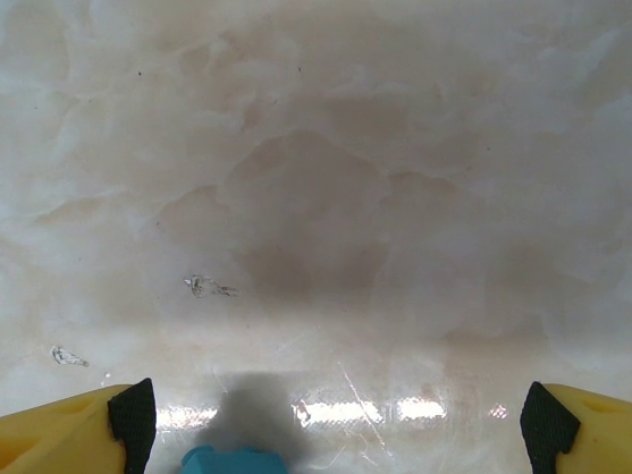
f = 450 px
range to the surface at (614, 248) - 12 centimetres
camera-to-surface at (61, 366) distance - 15 centimetres
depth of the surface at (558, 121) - 12 centimetres
